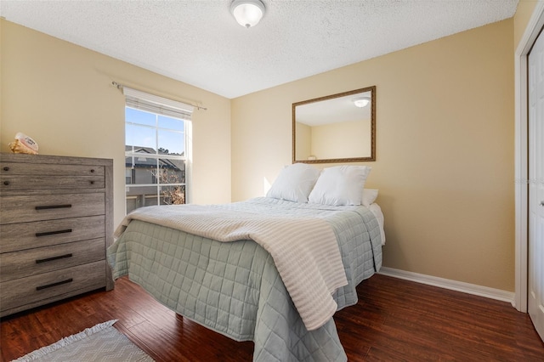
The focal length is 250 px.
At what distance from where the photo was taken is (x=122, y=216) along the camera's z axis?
2811 millimetres

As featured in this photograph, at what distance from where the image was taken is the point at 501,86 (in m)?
2.11

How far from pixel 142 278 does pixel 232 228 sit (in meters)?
0.82

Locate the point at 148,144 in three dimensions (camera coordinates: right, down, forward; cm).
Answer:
(-157, -47, 314)

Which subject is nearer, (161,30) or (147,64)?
(161,30)

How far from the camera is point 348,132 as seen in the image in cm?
292

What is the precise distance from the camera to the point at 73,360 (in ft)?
4.58

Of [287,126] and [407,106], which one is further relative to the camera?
[287,126]

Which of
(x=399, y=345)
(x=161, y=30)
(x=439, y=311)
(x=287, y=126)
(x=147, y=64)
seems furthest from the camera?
(x=287, y=126)

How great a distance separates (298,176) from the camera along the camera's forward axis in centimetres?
276

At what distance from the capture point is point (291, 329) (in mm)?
1066

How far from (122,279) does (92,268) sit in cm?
39

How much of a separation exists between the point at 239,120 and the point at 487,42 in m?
3.07

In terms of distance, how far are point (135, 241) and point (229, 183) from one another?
245cm

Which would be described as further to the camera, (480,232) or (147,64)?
(147,64)

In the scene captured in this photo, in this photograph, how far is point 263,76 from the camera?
3234mm

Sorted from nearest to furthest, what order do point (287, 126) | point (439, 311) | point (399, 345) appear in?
1. point (399, 345)
2. point (439, 311)
3. point (287, 126)

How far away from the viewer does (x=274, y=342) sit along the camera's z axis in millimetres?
954

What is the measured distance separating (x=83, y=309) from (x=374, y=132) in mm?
3140

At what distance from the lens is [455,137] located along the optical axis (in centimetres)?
230

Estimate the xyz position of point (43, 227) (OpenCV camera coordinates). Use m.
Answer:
(-1.81, 0.37, 1.96)

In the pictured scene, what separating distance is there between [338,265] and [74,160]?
2.27m

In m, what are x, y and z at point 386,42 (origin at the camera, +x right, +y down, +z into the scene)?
(1.14, -1.38, 2.46)
